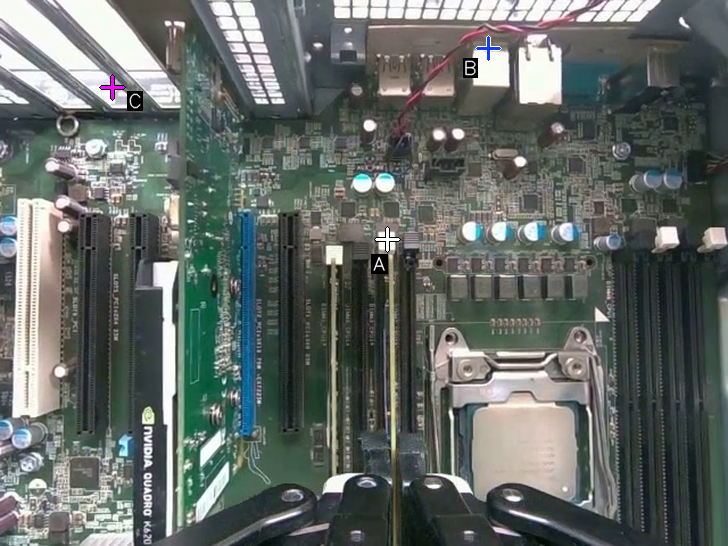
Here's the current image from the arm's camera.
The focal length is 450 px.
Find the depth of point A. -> 17.5 cm
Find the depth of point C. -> 17.0 cm
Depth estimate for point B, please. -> 16.9 cm
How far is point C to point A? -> 12.0 cm
